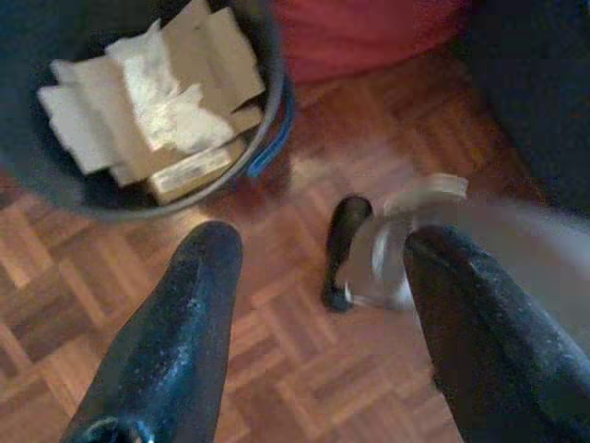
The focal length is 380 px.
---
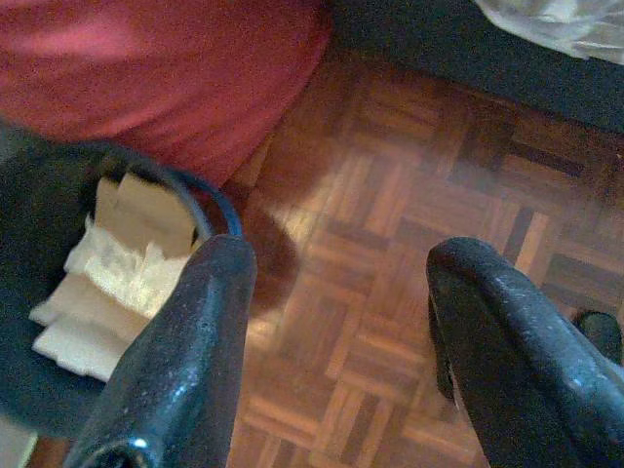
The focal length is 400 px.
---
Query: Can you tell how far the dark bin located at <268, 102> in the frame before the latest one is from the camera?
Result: 416 millimeters
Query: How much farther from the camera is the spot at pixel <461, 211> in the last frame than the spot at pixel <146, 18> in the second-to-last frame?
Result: 180 millimeters
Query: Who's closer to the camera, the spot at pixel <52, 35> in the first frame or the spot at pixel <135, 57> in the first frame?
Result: the spot at pixel <52, 35> in the first frame
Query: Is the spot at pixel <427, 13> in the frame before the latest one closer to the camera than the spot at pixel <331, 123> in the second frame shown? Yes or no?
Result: yes
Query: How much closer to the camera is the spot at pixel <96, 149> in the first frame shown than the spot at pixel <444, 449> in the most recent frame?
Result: 171 millimeters
